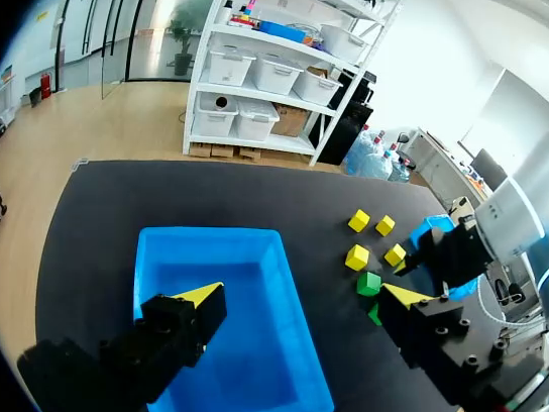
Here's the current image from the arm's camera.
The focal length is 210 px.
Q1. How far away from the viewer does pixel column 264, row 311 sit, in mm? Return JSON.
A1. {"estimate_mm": 252}

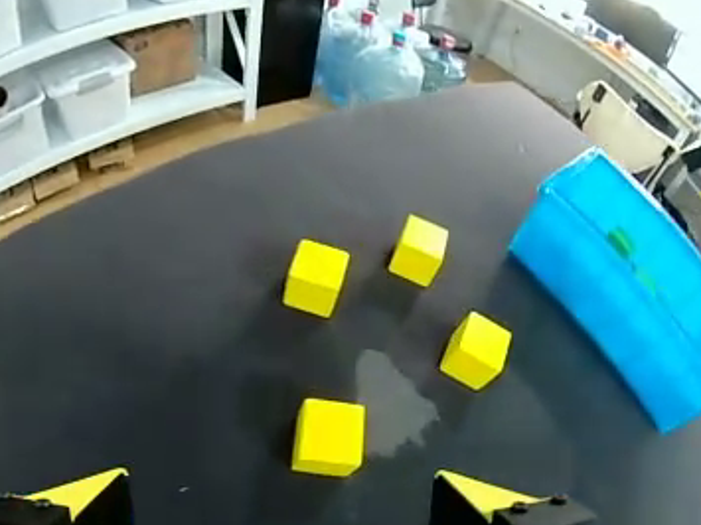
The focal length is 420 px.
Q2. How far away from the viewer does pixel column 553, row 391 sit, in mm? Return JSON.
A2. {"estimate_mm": 260}

